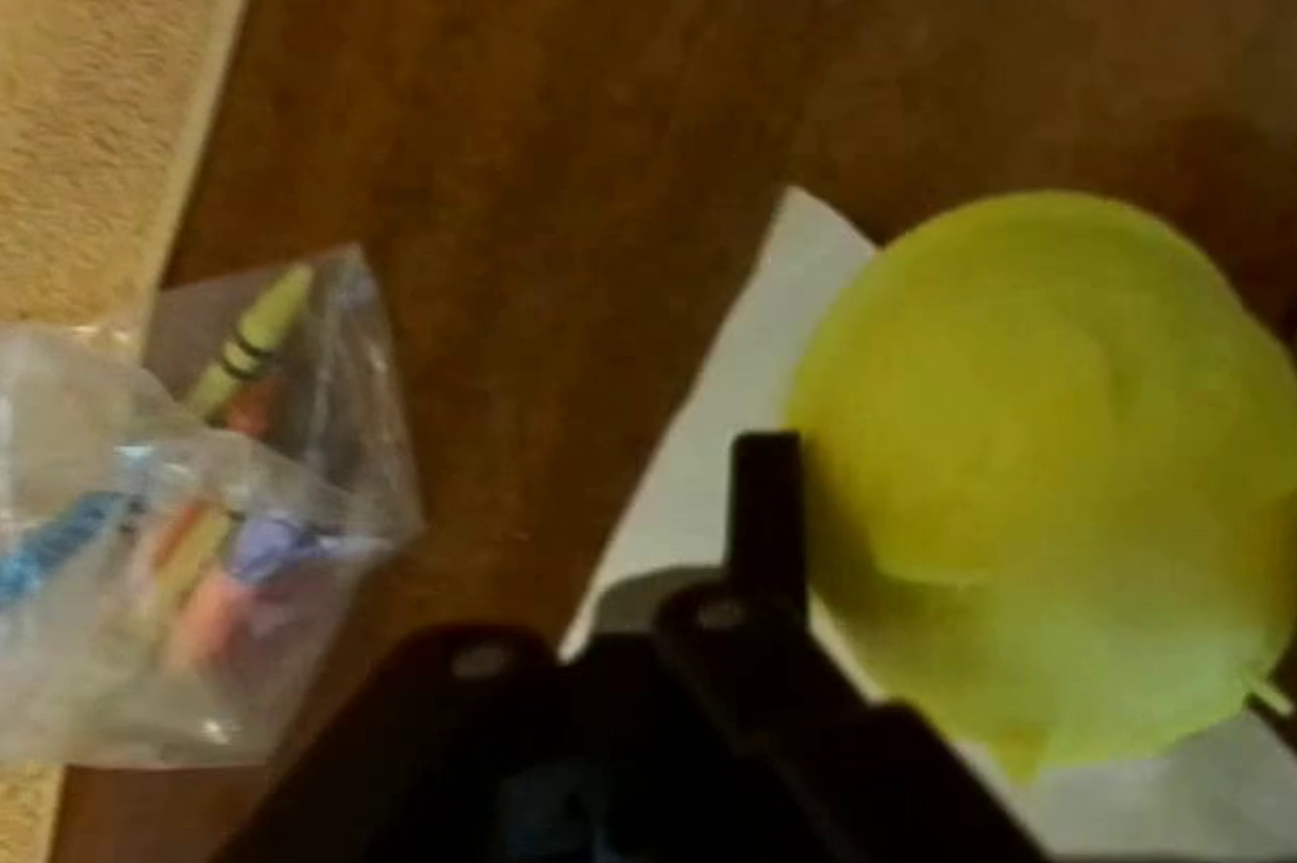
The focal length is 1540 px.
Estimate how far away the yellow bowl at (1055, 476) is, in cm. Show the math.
True size ~ 5.7 cm
Opposite edges: (1006, 195), (1136, 759)
Size in pixels = sqrt((1136 - 1006)**2 + (759 - 195)**2) = 579 px
Distance = focal length * true size / size in pixels = 1540 * 5.7 / 579 = 15.2 cm
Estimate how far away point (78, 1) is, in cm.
28.7
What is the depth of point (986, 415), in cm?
14.3
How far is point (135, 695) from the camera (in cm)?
27.0
